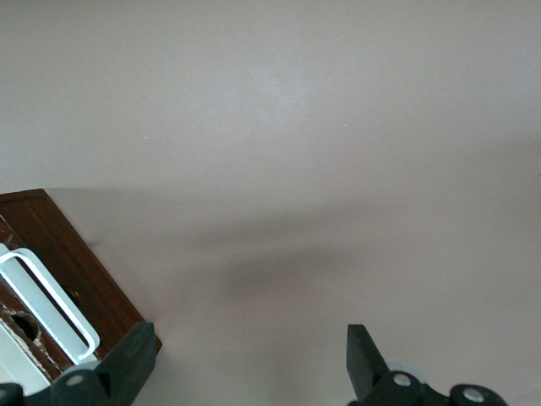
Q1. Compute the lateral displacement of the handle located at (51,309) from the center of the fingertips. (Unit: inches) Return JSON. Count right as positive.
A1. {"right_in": -10.7}

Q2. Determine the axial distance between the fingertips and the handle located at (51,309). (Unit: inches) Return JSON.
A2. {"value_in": 9.5}

